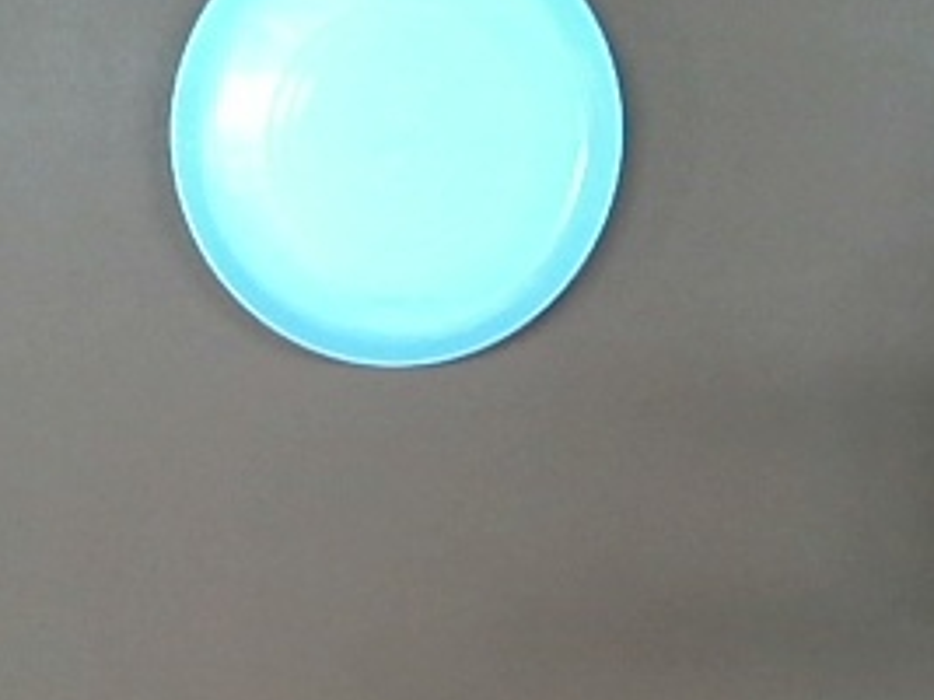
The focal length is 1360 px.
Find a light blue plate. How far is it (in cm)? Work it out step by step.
Position in the image: (397, 127)
Edge pixels: (173, 133), (620, 133)
Apparent span = 620 - 173 = 447 px
Physical span: about 18.3 cm
Distance from the camera = focal length * physical span / apparent span = 1360 * 18.3 / 447 = 55.7 cm
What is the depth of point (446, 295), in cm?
57.3
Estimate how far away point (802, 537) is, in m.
0.60
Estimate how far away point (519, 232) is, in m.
0.57
